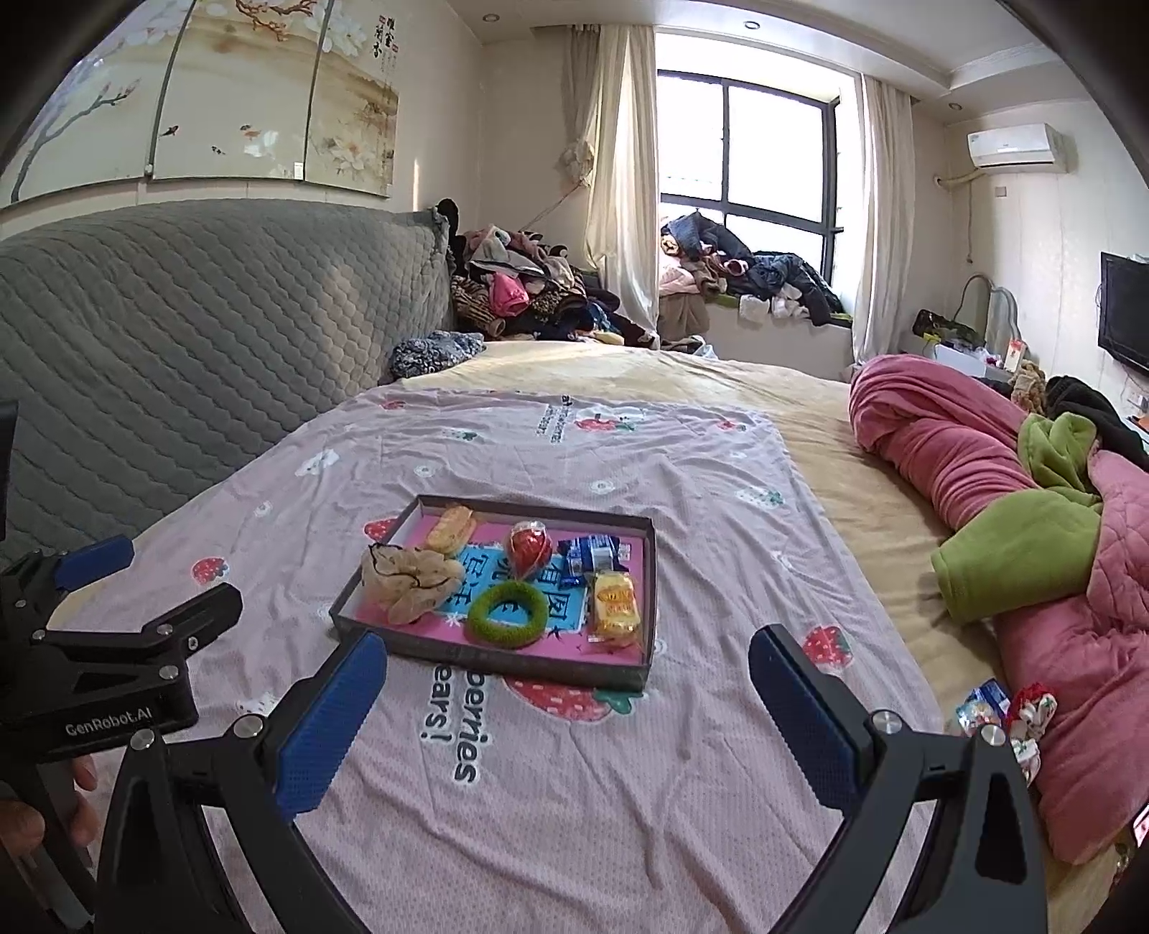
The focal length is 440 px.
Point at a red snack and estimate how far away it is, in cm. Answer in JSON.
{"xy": [528, 543], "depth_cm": 45.2}
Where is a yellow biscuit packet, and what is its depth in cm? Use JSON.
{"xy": [616, 604], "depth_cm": 40.3}
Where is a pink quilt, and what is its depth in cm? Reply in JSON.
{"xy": [947, 432], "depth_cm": 56.9}
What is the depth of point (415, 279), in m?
1.386
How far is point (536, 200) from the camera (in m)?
2.270
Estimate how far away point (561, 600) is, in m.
0.447
